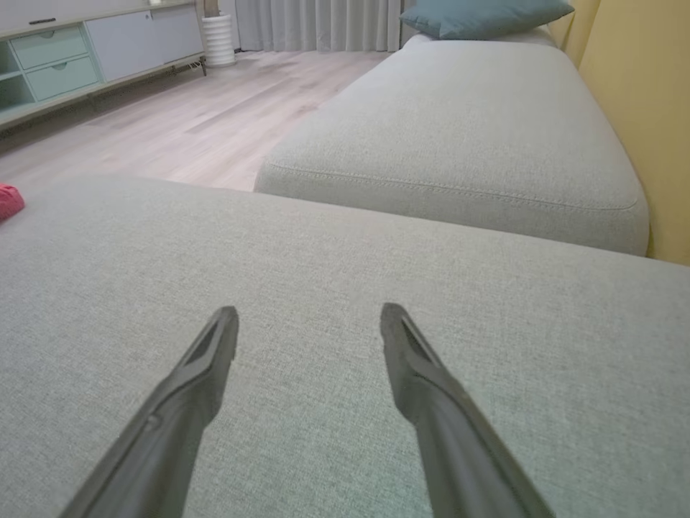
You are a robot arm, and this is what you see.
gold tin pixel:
gold tin not found
true distance the spot at pixel column 38, row 120 to the yellow backrest @ column 683, row 122:
289.1 cm
farther object (the spot at pixel column 265, row 186 | the spot at pixel column 16, row 308):
the spot at pixel column 265, row 186
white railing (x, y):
not in this picture
